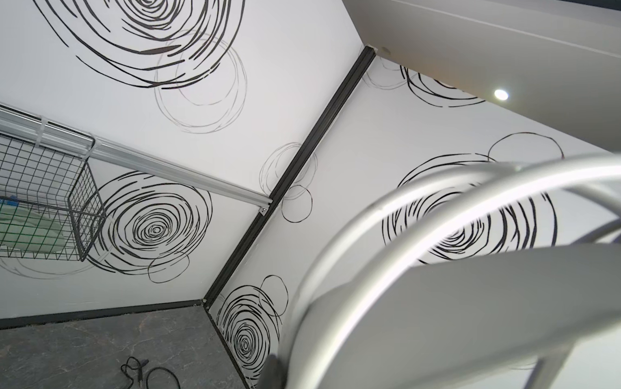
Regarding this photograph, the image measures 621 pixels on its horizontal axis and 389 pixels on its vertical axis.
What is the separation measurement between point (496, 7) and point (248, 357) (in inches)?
38.59

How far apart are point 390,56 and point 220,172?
21.76 inches

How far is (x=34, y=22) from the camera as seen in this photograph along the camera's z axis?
36.0 centimetres

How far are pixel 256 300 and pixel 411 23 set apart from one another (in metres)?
0.813

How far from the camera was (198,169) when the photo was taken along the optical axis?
2.186 ft

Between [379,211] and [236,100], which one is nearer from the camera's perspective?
[379,211]

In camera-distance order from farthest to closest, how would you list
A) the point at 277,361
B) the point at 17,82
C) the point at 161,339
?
the point at 161,339 > the point at 17,82 > the point at 277,361

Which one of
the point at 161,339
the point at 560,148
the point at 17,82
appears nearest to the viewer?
the point at 17,82

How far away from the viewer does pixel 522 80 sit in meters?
0.555

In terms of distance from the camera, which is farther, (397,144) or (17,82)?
(397,144)

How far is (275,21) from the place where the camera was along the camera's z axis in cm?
59.9

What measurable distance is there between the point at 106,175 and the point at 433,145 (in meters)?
0.748

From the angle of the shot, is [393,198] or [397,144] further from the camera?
[397,144]

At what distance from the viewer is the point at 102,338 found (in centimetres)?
59.8

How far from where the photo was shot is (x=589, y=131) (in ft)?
1.818

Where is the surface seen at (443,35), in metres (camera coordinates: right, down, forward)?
(0.261, -0.293, 0.582)

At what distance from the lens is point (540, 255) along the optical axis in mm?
81

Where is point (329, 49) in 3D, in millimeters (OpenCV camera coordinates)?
(45, -354, 743)

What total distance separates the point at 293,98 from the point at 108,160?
18.09 inches

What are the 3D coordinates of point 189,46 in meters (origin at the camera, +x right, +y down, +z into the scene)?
(-0.230, -0.259, 0.510)

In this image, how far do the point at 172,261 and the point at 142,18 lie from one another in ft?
1.893

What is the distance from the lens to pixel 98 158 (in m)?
0.480

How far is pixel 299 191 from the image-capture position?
880mm
